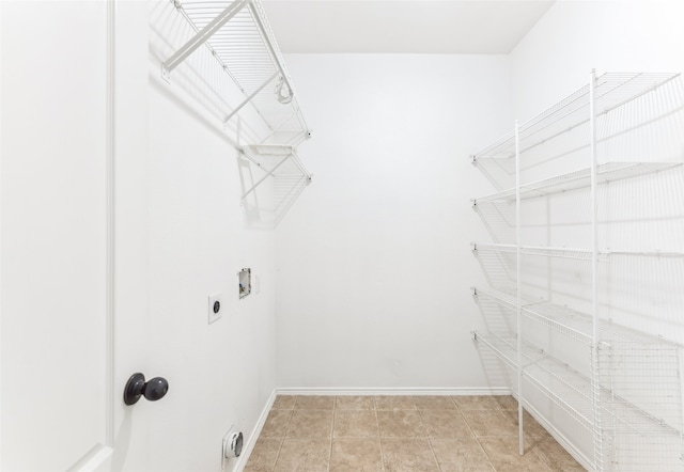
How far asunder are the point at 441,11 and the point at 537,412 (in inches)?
110

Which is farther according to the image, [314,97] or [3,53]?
[314,97]

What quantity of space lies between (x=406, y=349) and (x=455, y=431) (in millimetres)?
621

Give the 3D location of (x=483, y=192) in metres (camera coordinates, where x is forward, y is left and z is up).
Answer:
(2.39, -1.14, 0.35)

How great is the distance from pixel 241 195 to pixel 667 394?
216cm

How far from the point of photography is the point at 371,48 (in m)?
2.35

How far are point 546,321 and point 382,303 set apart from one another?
111 centimetres

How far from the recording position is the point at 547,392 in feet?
5.20

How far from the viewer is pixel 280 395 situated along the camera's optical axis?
7.78ft

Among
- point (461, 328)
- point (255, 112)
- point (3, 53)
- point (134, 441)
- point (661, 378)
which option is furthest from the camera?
point (461, 328)

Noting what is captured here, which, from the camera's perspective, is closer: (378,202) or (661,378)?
(661,378)

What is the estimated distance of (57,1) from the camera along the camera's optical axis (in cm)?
47

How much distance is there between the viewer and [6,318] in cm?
40

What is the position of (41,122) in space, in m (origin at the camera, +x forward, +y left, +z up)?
(0.44, 0.45, 0.17)

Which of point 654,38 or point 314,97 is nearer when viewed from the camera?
point 654,38

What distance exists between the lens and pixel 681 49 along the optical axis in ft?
3.95

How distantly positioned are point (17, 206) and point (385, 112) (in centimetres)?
237

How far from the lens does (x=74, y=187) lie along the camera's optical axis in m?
0.49

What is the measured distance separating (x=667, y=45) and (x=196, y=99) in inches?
77.8

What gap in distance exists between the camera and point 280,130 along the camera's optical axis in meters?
2.35

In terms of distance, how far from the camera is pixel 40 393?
43cm

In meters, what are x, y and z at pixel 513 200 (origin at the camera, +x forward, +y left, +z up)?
(2.32, -1.34, 0.28)

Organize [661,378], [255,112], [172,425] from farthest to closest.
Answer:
[255,112] > [661,378] > [172,425]
